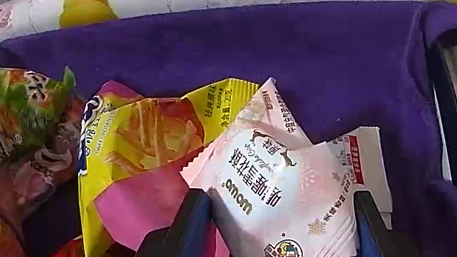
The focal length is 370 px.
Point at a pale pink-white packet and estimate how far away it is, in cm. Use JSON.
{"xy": [278, 207], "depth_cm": 10.3}
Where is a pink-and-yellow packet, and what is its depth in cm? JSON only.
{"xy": [151, 153], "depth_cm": 13.7}
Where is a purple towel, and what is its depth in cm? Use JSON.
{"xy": [332, 68], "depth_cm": 20.3}
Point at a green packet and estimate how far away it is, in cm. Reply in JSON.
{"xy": [11, 110], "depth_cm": 16.7}
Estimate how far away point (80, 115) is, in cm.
19.6
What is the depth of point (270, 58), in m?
0.215
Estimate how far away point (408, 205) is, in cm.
15.3
